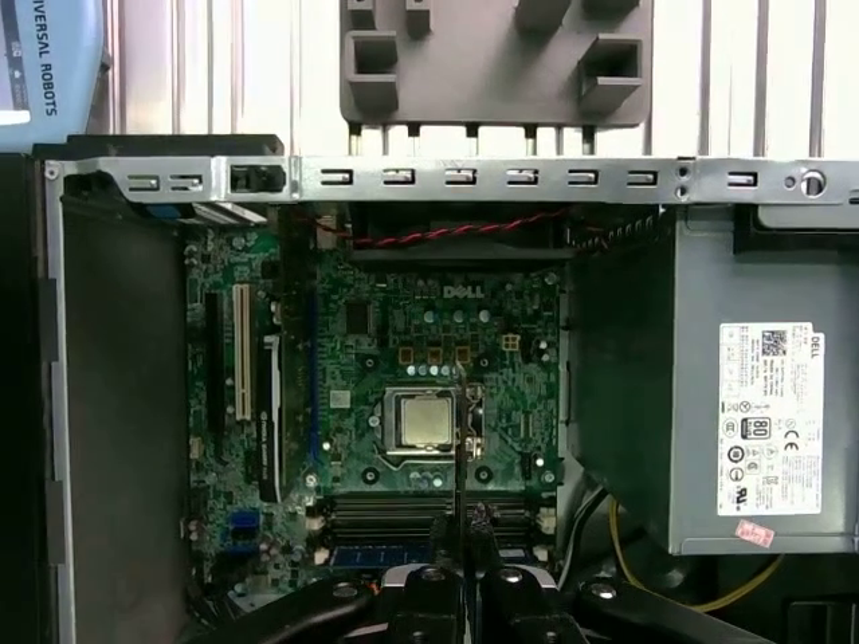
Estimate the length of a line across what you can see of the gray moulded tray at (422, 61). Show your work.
Actual size ≈ 18.4 cm
Edges: (341, 63), (650, 63)
Size in pixels = 650 - 341 = 309 px
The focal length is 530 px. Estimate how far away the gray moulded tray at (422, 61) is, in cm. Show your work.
Distance = focal length · actual size / size in pixels = 530 · 18.4 / 309 = 31.6 cm
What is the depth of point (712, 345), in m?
0.21
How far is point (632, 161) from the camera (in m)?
0.19
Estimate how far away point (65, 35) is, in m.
0.31
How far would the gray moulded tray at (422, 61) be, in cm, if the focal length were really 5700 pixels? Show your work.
Distance = focal length · actual size / size in pixels = 5700 · 18.4 / 309 = 339.4 cm
